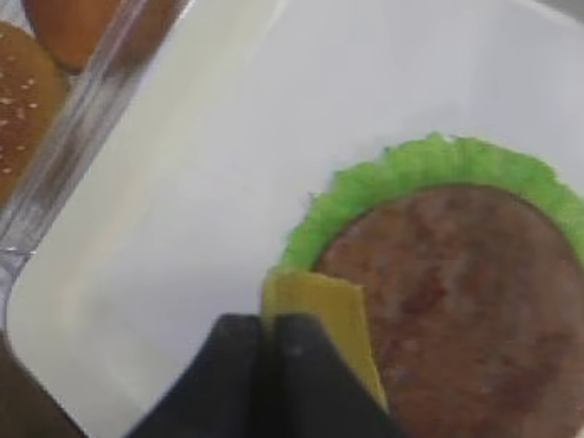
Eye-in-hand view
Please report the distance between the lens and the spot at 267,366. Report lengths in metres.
0.109 metres

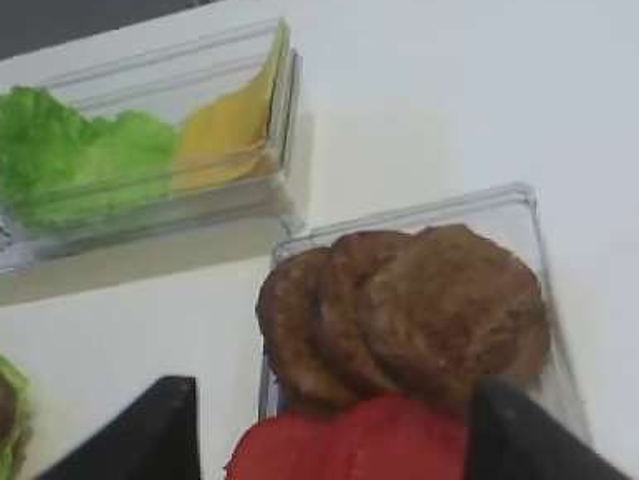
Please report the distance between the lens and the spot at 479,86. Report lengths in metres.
0.539 metres

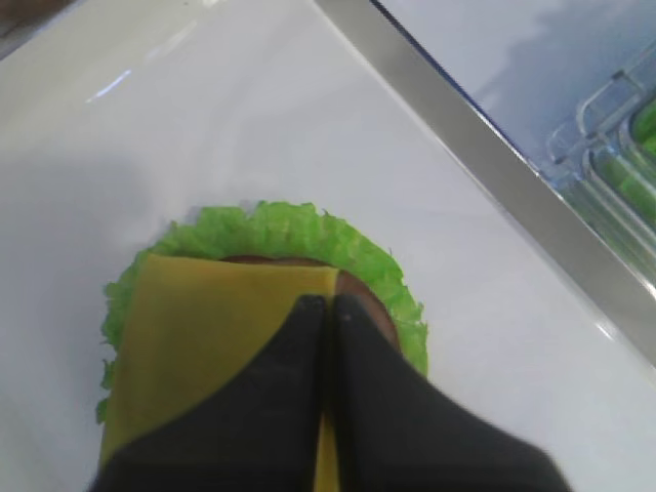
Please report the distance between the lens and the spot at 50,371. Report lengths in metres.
0.203 metres

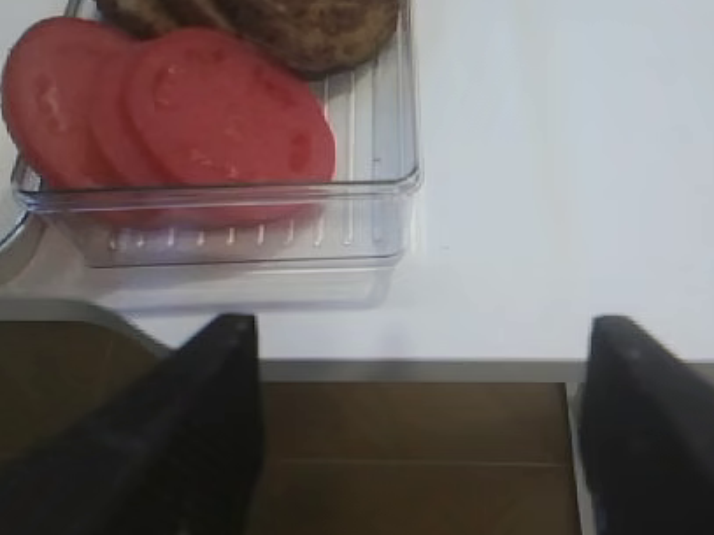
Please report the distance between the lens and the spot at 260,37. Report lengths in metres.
0.342 metres

